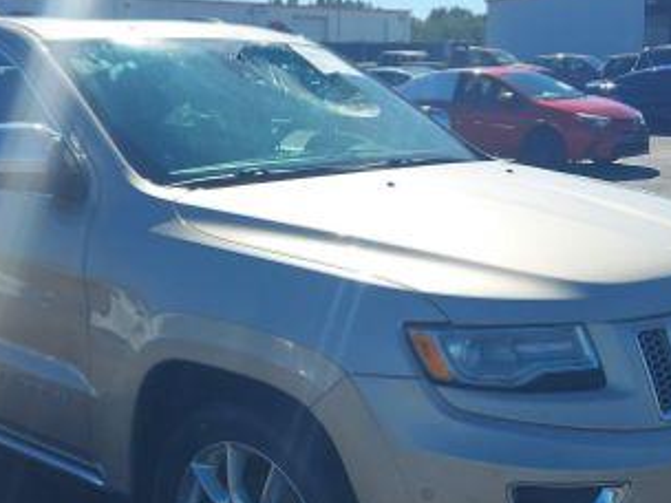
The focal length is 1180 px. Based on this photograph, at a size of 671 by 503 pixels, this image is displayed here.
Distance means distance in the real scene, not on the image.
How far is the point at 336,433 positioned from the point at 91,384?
1.08 m

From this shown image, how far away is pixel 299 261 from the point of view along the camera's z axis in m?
3.14

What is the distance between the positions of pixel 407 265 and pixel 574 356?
47cm

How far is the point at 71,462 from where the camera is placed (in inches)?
153

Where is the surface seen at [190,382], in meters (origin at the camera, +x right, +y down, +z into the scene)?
(-0.42, 0.38, 3.41)

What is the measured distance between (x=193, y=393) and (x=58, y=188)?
0.83m

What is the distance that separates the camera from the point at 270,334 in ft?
10.0

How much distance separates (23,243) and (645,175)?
1449 centimetres

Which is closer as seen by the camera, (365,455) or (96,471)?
(365,455)

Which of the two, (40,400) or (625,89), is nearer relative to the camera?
(40,400)

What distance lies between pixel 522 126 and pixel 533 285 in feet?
49.2

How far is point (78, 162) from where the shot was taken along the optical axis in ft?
12.3

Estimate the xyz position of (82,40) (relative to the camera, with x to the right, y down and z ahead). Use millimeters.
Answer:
(-902, -749, 4240)

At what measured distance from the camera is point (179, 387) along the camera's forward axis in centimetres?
345

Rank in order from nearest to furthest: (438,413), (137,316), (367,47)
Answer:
(438,413) → (137,316) → (367,47)

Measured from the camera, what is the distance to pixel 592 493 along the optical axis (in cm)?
280

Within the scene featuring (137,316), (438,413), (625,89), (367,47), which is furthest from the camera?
(367,47)

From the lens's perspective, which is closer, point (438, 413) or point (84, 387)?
point (438, 413)

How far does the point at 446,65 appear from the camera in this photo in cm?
3260

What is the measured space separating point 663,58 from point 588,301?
2821 cm

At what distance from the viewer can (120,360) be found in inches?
139

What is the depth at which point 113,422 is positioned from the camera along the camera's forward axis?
362 cm

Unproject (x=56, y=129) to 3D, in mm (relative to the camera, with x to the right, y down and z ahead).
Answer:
(-922, -403, 3899)
